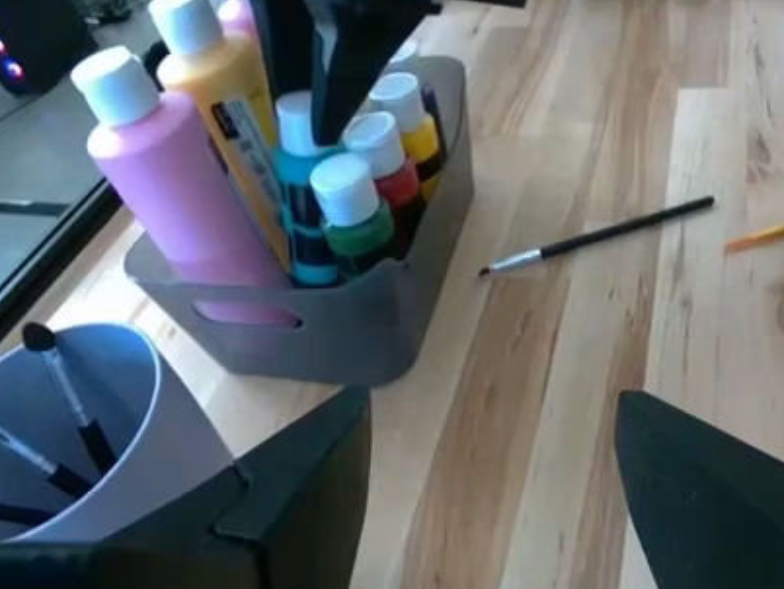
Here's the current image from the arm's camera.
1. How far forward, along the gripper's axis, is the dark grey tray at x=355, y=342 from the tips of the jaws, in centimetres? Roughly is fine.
18 cm
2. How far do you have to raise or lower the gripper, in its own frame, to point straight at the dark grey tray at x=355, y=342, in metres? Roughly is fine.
down 0.06 m
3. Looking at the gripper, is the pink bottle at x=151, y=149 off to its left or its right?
left
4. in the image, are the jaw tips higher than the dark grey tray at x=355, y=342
no
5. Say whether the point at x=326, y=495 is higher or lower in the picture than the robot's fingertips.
lower
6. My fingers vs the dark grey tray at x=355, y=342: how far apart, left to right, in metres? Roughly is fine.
left 0.05 m
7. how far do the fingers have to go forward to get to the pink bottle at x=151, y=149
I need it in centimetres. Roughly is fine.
17 cm
